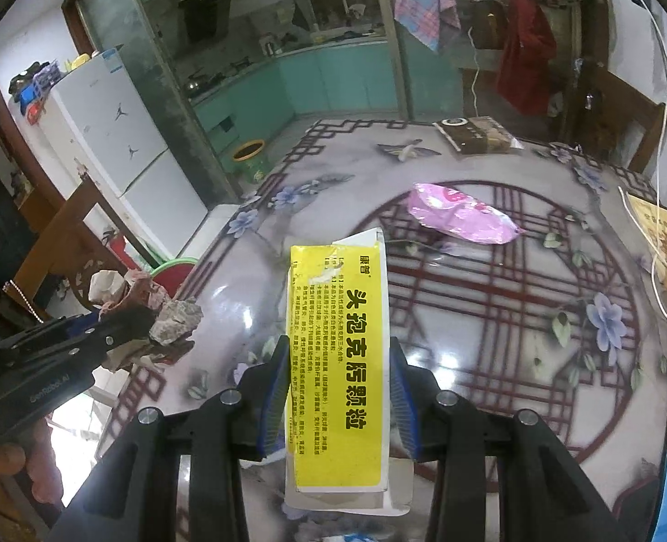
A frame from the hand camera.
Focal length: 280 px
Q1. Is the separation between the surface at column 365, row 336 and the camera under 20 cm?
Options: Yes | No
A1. Yes

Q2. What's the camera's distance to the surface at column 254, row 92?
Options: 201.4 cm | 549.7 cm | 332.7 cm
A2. 201.4 cm

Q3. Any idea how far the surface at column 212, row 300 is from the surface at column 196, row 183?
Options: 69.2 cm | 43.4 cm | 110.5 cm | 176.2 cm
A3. 176.2 cm

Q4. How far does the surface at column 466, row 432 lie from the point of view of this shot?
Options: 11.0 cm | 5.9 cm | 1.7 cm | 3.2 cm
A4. 5.9 cm

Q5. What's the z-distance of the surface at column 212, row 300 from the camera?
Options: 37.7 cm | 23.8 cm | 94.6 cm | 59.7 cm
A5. 37.7 cm

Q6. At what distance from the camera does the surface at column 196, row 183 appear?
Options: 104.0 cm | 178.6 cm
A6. 178.6 cm

